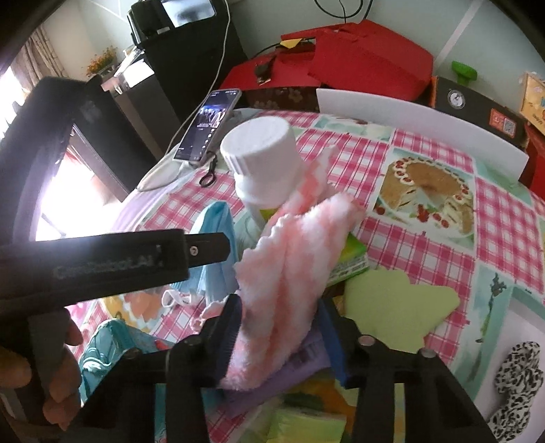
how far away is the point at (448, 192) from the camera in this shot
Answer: 177 millimeters.
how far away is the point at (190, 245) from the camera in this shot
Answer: 110 millimeters.
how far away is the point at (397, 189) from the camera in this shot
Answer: 198 millimeters.
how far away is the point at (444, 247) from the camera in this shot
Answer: 147 millimeters.
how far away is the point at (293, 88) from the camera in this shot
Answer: 489 millimeters.
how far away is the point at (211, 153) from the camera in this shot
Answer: 329 millimeters.
